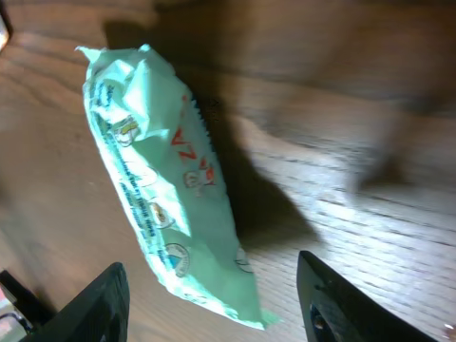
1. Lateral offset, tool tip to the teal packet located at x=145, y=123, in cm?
left: 1.7
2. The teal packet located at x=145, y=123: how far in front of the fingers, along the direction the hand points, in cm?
1.8
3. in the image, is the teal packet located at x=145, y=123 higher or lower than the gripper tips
higher
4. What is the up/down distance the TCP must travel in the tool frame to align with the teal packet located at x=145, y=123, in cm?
up: 4.5
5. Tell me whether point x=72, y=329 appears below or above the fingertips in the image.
below
